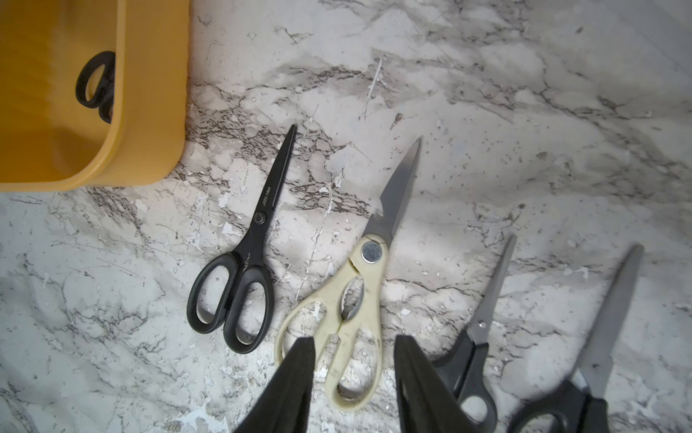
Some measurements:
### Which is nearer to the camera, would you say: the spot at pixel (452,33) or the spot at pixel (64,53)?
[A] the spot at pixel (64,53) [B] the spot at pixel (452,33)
B

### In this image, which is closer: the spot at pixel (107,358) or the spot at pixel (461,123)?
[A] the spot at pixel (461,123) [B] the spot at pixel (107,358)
A

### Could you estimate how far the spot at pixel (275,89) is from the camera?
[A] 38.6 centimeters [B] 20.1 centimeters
B

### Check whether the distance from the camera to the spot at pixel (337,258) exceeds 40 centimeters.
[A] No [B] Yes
A

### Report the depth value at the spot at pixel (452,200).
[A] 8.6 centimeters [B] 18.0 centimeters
B

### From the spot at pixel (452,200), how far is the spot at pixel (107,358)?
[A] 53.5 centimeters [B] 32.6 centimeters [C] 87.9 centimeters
B

